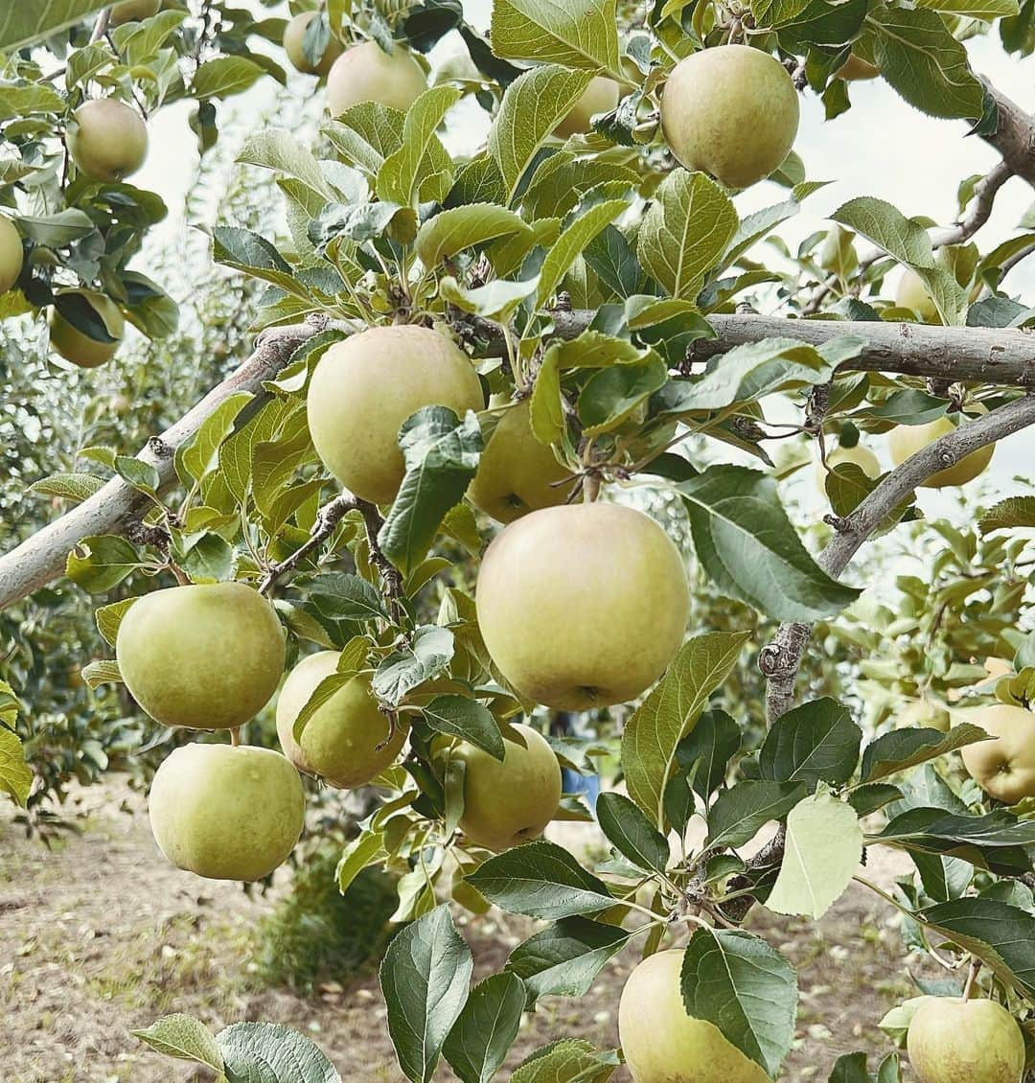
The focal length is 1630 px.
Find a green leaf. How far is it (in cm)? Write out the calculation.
Location: (674, 716)
Edge pixels: (631, 796), (719, 632)
Size in pixels = √((719 - 631)² + (796 - 632)²) = 186 px
Physical size ≈ 8.4 cm
Depth = focal length × physical size / size in pixels = 1630 × 8.4 / 186 = 73.6 cm
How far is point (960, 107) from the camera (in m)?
0.856
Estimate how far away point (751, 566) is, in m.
0.550
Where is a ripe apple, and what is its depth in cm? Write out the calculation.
Location: (582, 603)
Edge pixels: (486, 644), (681, 563)
Size in pixels = √((681 - 486)² + (644 - 563)²) = 211 px
Physical size ≈ 7.3 cm
Depth = focal length × physical size / size in pixels = 1630 × 7.3 / 211 = 56.4 cm
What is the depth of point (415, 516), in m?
0.545
